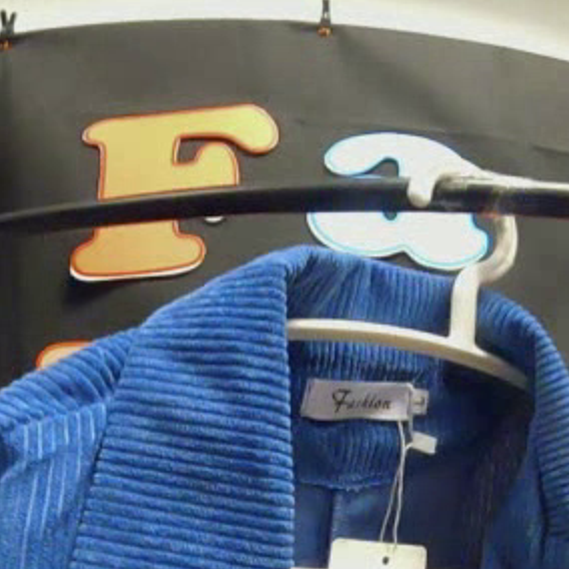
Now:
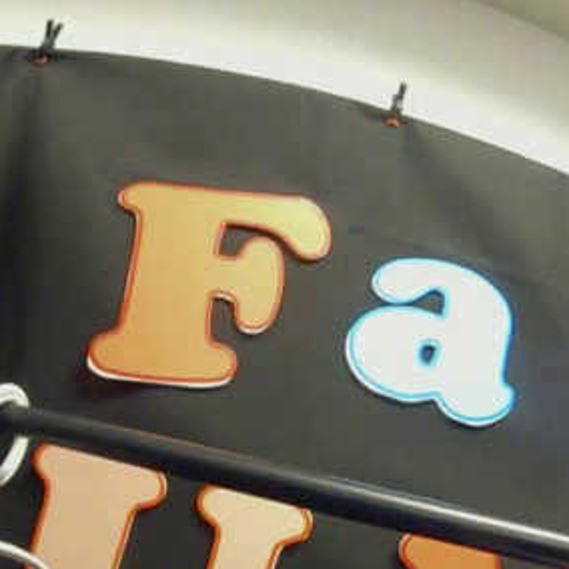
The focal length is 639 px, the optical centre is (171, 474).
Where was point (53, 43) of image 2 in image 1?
[11, 28]
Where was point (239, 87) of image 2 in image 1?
[178, 29]
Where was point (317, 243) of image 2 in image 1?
[265, 138]
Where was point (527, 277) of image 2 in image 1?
[480, 134]
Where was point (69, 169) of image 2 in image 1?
[40, 124]
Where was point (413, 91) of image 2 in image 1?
[340, 3]
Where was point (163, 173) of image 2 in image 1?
[120, 109]
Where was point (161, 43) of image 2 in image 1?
[108, 10]
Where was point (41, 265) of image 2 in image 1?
[26, 204]
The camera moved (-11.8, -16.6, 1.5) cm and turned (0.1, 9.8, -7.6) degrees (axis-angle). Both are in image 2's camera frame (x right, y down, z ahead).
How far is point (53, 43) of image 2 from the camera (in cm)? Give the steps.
Match in image 1: (11, 28)
Lens distortion: too large to triangulate
Depth by eye ≈ 81.8 cm
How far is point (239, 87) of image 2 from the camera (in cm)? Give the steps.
Match in image 1: (178, 29)
Lens distortion: too large to triangulate
Depth by eye ≈ 78.7 cm
